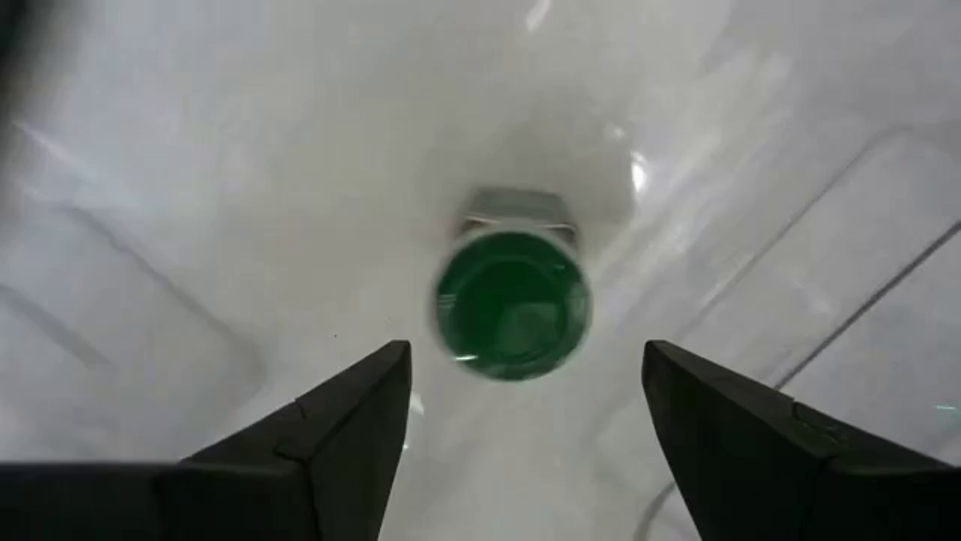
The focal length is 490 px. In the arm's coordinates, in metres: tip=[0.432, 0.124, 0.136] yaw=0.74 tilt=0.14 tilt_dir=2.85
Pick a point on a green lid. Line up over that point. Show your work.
Green lid: pixel (512, 298)
Spot straight below the gripper: (528, 318)
Offset right in the picture ≈ -0.004 m
Offset up in the picture ≈ 0.006 m
Picture right, in the arm's axes = (cos(yaw), sin(yaw)) = (cos(0.74), sin(0.74)) = (0.738, 0.674)
Picture up, in the arm's axes = (-sin(yaw), cos(yaw)) = (-0.674, 0.738)
Move = offset right × picture right + offset up × picture up = -0.004 × (0.738, 0.674) + 0.006 × (-0.674, 0.738) = (-0.007, 0.002) m
New position = tip + move = (0.432, 0.124) + (-0.007, 0.002) = (0.425, 0.126) m
Distance to move = √((-0.007)² + 0.002²) = 0.007 m
Lined up already (within 0.02 m)? 0.007 < 0.02, so yes
